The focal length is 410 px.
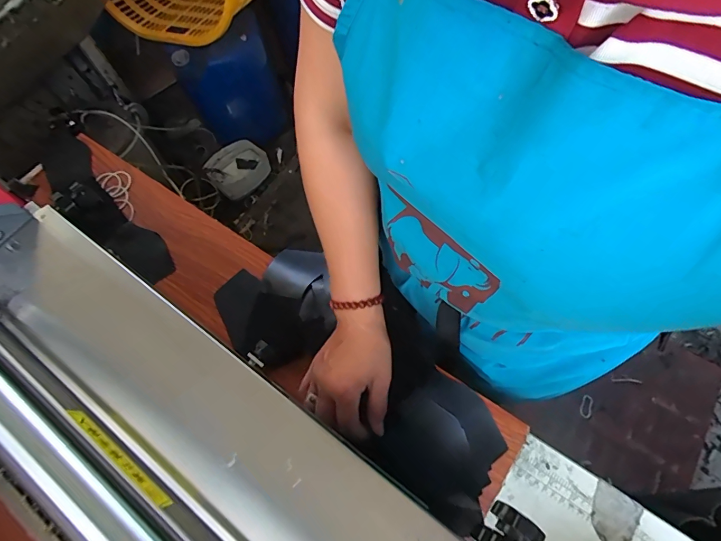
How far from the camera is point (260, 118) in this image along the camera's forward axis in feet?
4.88

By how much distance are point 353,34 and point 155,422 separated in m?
0.47

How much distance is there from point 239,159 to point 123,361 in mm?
1085

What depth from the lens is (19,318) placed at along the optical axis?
370 millimetres

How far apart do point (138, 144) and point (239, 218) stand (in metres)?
0.39

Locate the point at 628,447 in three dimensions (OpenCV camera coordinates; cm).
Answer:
(72.3, 48.0, 116.2)

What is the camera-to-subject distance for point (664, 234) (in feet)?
0.55

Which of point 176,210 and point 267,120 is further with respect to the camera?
point 267,120

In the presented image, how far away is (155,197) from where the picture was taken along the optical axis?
630 mm

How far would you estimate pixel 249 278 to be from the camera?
1.896ft

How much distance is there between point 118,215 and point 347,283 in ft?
1.40

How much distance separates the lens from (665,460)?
1.13 metres

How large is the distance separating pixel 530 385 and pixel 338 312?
0.931 feet

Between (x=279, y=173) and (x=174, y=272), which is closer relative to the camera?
(x=174, y=272)

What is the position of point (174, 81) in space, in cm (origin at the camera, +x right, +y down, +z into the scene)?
(-68.7, -69.8, 147.4)

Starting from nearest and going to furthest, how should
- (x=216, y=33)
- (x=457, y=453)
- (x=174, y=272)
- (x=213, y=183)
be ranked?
(x=457, y=453)
(x=174, y=272)
(x=216, y=33)
(x=213, y=183)

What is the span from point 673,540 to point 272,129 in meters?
1.56

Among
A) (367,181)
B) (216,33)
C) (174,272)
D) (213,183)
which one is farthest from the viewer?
(213,183)

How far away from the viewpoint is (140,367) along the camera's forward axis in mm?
476

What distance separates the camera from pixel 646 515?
469mm

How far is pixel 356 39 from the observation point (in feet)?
0.78

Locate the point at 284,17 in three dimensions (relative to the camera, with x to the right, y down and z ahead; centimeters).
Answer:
(-25.9, -85.3, 135.7)

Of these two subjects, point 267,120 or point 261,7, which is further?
point 267,120
